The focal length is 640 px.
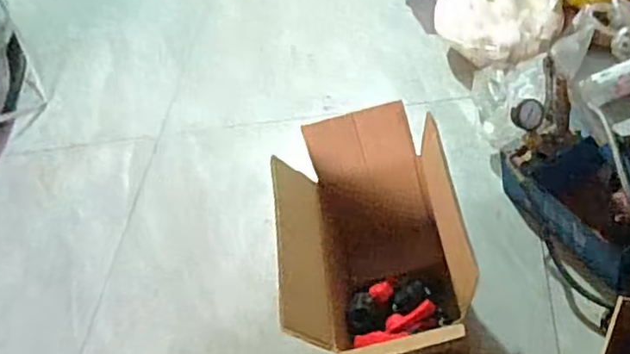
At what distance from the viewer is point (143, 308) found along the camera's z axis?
123.1cm

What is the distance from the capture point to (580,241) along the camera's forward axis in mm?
1007

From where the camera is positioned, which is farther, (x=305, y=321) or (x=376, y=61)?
(x=376, y=61)

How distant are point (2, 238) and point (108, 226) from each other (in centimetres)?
19.5

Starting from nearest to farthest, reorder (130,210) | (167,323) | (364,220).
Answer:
1. (364,220)
2. (167,323)
3. (130,210)

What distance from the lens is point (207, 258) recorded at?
127.1 cm

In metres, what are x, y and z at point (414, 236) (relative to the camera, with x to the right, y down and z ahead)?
(0.170, 0.101, 1.074)

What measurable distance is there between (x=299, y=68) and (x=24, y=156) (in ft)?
2.085

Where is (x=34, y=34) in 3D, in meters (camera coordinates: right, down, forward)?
(-0.765, -0.393, 2.116)

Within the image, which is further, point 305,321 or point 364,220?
point 364,220

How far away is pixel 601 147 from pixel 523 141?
5.84 inches

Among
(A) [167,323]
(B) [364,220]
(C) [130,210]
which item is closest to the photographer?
(B) [364,220]

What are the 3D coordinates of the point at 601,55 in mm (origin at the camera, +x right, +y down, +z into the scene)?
(635, -275, 1361)

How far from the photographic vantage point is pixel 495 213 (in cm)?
114.4

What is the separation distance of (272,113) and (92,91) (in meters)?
0.503

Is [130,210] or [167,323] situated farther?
[130,210]

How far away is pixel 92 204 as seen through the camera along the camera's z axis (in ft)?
4.807

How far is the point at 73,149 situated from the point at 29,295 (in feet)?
1.363

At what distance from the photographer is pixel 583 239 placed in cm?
100.8

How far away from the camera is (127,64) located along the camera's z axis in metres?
1.876

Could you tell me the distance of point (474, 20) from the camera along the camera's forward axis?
1.335 m

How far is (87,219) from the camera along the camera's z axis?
4.710ft

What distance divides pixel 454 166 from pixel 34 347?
2.659 ft
